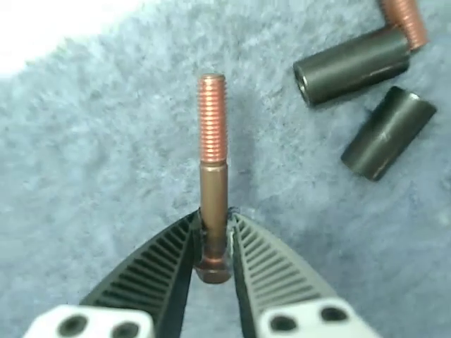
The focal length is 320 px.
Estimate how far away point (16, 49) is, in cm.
11.8
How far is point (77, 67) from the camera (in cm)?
12.0
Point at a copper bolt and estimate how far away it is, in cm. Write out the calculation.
Location: (212, 269)
Edges: (209, 75), (213, 283)
Apparent span = √((213 − 209)² + (283 − 75)²) = 208 px
Actual span ≈ 7.3 cm
Depth = focal length × actual span / apparent span = 320 × 7.3 / 208 = 11.2 cm
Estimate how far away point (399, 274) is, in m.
0.159
